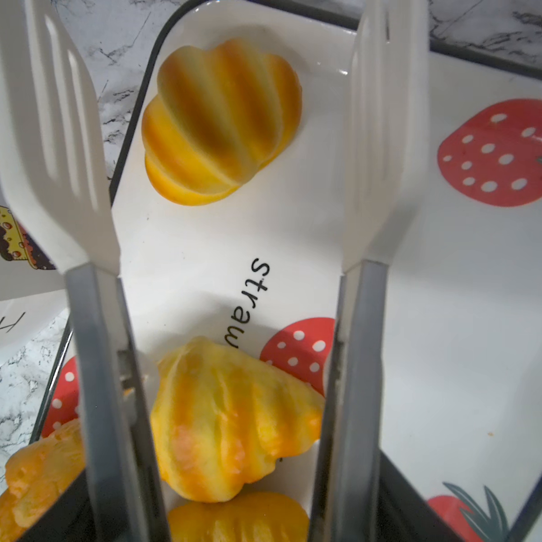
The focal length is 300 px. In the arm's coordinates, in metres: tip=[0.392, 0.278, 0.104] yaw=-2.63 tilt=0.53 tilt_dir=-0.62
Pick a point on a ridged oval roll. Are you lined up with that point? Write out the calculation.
Ridged oval roll: pixel (221, 121)
Going straight down, the gripper lands at: (290, 358)
Error right in the picture: about -0.027 m
Error up in the picture: about 0.111 m
Picture right, in the arm's axes = (cos(yaw), sin(yaw)) = (cos(-2.63), sin(-2.63)) = (-0.872, -0.490)
Picture up, in the arm's axes = (-sin(yaw), cos(yaw)) = (0.490, -0.872)
Move = error right * picture right + error up * picture up = -0.027 * (-0.872, -0.490) + 0.111 * (0.490, -0.872) = (0.078, -0.084) m
Goal = tip + move = (0.392, 0.278) + (0.078, -0.084) = (0.470, 0.194) m
Distance to move = sqrt(0.078^2 + (-0.084)^2) = 0.115 m
Lined up (within 0.02 m)? 0.115 >= 0.02, so no
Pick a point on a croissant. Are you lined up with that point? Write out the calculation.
Croissant: pixel (226, 413)
Going straight down, the gripper lands at: (290, 358)
Error right in the picture: about -0.027 m
Error up in the picture: about -0.016 m
Picture right, in the arm's axes = (cos(yaw), sin(yaw)) = (cos(-2.63), sin(-2.63)) = (-0.872, -0.490)
Picture up, in the arm's axes = (-sin(yaw), cos(yaw)) = (0.490, -0.872)
Move = error right * picture right + error up * picture up = -0.027 * (-0.872, -0.490) + (-0.016) * (0.490, -0.872) = (0.016, 0.027) m
Goal = tip + move = (0.392, 0.278) + (0.016, 0.027) = (0.408, 0.305) m
Distance to move = sqrt(0.016^2 + 0.027^2) = 0.031 m
Lined up (within 0.02 m)? 0.031 >= 0.02, so no
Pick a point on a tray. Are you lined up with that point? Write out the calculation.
Tray: pixel (479, 304)
Going straight down, the gripper lands at: (290, 358)
Error right in the picture: about 0.094 m
Error up in the picture: about 0.033 m
Picture right, in the arm's axes = (cos(yaw), sin(yaw)) = (cos(-2.63), sin(-2.63)) = (-0.872, -0.490)
Picture up, in the arm's axes = (-sin(yaw), cos(yaw)) = (0.490, -0.872)
Move = error right * picture right + error up * picture up = 0.094 * (-0.872, -0.490) + 0.033 * (0.490, -0.872) = (-0.066, -0.075) m
Goal = tip + move = (0.392, 0.278) + (-0.066, -0.075) = (0.326, 0.203) m
Distance to move = sqrt((-0.066)^2 + (-0.075)^2) = 0.100 m
Lined up (within 0.02 m)? 0.100 >= 0.02, so no
